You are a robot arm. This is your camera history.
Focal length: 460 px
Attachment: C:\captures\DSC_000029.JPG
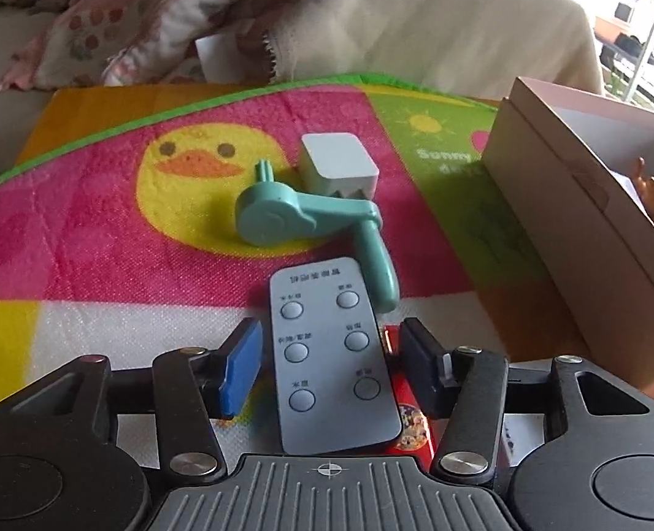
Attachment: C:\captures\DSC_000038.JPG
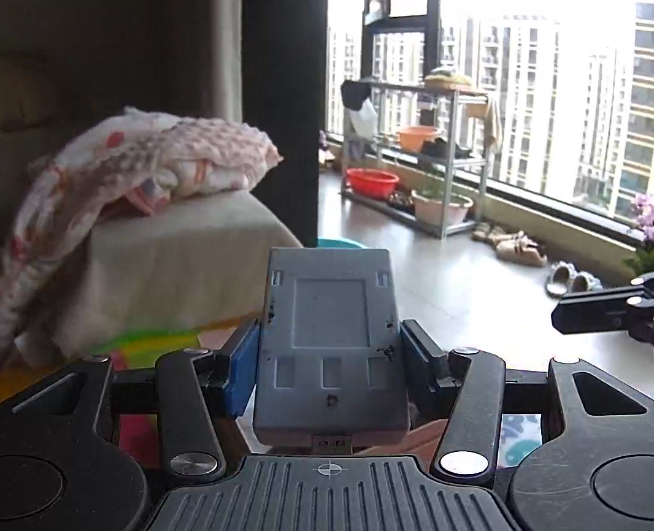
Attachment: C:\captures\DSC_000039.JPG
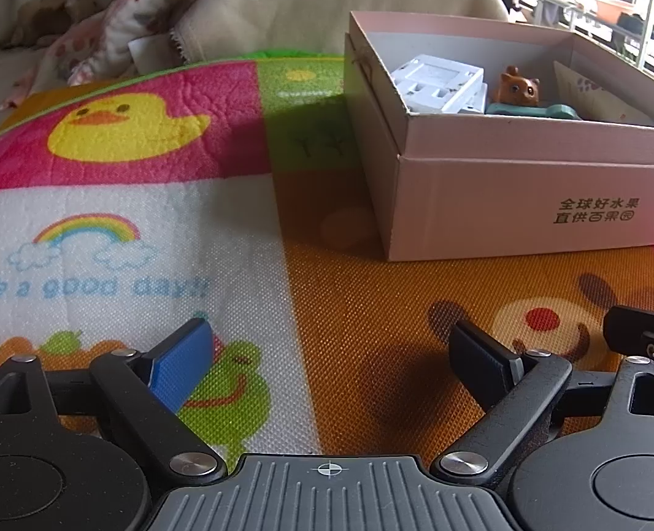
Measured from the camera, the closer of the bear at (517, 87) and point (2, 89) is the bear at (517, 87).
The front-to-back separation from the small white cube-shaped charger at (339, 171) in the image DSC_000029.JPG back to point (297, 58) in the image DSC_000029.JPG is 98 millimeters.
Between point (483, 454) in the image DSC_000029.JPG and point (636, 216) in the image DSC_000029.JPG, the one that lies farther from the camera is point (636, 216) in the image DSC_000029.JPG.
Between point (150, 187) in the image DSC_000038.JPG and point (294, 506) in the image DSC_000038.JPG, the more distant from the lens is point (150, 187) in the image DSC_000038.JPG.
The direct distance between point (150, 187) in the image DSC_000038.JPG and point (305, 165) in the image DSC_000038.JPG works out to 698 millimeters.
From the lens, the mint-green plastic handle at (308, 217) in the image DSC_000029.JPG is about 199 millimeters away.
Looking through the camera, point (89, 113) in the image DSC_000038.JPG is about 970 millimeters away.
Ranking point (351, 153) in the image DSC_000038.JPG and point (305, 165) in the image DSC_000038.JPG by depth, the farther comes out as point (351, 153) in the image DSC_000038.JPG.
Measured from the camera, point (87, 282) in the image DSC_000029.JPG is 171 millimeters away.
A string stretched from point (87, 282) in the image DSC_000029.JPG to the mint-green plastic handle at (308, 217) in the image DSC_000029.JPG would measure 99 millimeters.
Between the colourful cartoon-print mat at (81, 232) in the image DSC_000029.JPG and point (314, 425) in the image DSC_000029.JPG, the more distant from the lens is the colourful cartoon-print mat at (81, 232) in the image DSC_000029.JPG.
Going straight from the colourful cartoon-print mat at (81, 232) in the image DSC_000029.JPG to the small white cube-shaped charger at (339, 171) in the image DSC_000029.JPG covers 129 millimeters.
